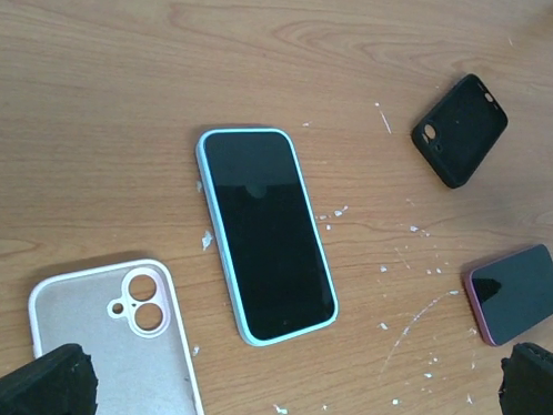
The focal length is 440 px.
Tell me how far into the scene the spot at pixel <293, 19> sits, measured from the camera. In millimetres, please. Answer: about 399 millimetres
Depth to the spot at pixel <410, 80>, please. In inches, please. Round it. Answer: about 18 inches
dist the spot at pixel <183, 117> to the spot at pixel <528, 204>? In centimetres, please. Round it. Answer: about 39 centimetres
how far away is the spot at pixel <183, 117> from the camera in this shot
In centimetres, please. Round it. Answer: about 31 centimetres
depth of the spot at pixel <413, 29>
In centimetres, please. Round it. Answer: about 48 centimetres
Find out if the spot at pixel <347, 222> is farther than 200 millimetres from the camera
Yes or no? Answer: yes
